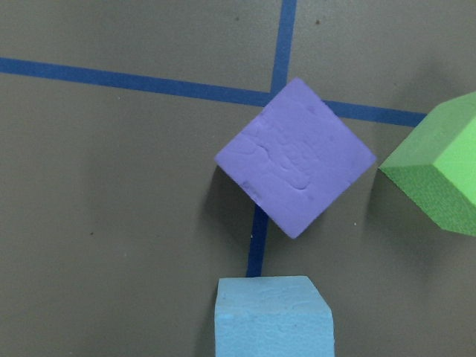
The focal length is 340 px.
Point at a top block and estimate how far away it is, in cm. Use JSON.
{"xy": [296, 156], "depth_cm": 17.3}
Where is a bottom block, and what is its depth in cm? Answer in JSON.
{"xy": [277, 316], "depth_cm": 16.9}
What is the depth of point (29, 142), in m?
0.227
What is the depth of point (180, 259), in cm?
23.0
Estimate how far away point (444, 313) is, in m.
0.235
